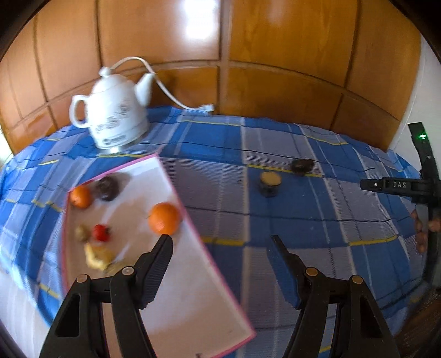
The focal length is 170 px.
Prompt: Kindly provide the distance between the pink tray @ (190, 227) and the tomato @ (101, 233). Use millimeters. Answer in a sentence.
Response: The distance of the pink tray @ (190, 227) from the tomato @ (101, 233) is about 124 mm.

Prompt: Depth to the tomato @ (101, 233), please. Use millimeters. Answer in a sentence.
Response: From the lens, the tomato @ (101, 233) is about 181 mm away.

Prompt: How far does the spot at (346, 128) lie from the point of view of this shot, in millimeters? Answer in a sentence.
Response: Measured from the camera, the spot at (346, 128) is 448 mm away.

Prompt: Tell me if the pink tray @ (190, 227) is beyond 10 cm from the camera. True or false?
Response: true

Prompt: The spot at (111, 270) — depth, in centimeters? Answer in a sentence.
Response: The estimated depth of the spot at (111, 270) from the camera is 14.7 cm.

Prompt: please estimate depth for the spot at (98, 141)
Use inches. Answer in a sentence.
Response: From the lens, the spot at (98, 141) is about 12.2 in away.

